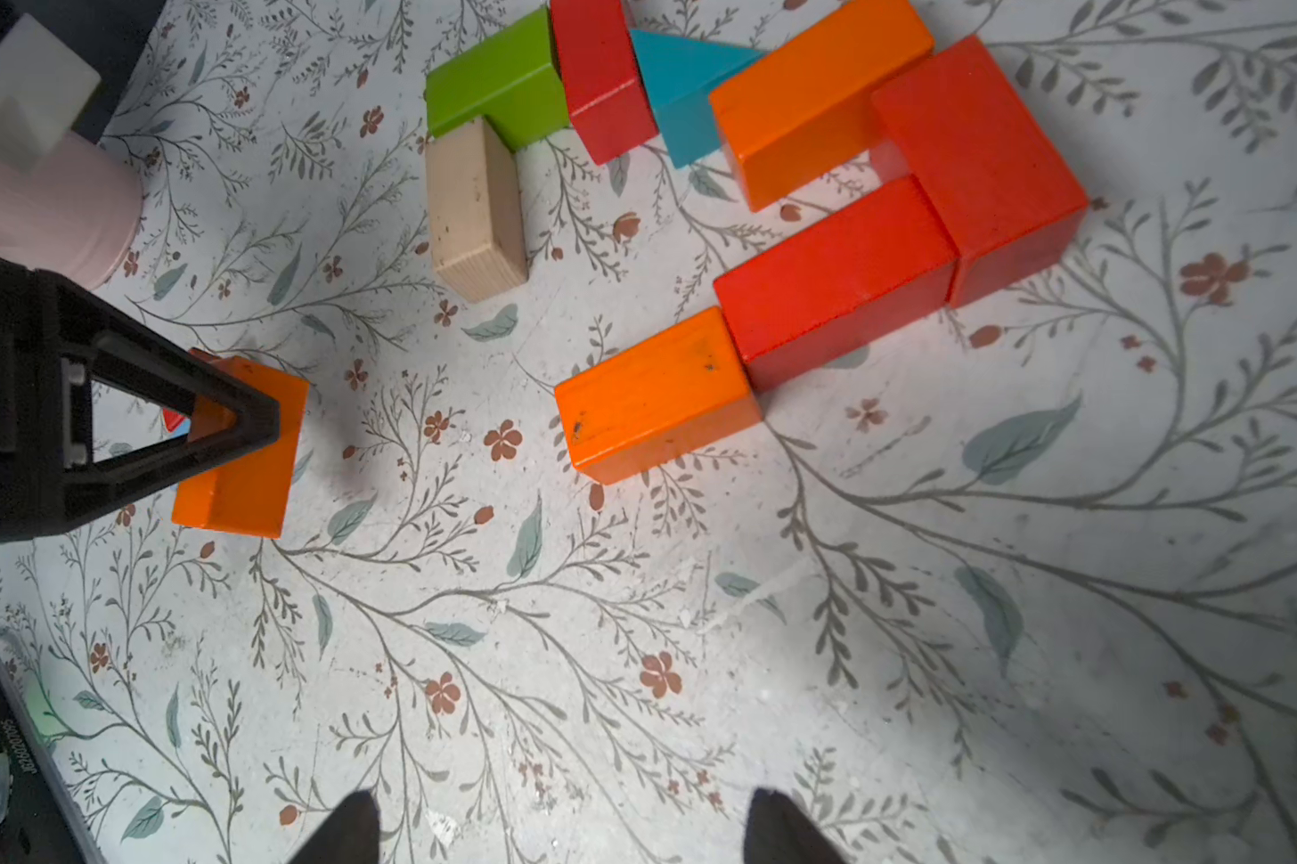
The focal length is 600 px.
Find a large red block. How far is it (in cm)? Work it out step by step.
Position in the image: (976, 167)
Opposite edges: (924, 58), (1030, 276)
Size in pixels = sqrt((1030 - 924)**2 + (276 - 58)**2) = 242 px
Real size ~ 6.6 cm
Distance = focal length * real size / size in pixels = 600 * 6.6 / 242 = 16.4 cm
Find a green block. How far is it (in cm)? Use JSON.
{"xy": [495, 78], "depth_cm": 24.5}
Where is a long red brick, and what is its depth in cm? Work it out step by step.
Position in the image: (836, 282)
Opposite edges: (809, 228), (867, 343)
Size in pixels = sqrt((867 - 809)**2 + (343 - 228)**2) = 129 px
Real size ~ 3.7 cm
Distance = focal length * real size / size in pixels = 600 * 3.7 / 129 = 17.2 cm
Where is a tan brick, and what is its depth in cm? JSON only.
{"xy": [477, 208], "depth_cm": 23.6}
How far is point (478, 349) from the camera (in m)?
0.260
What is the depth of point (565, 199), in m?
0.255
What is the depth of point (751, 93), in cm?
19.5
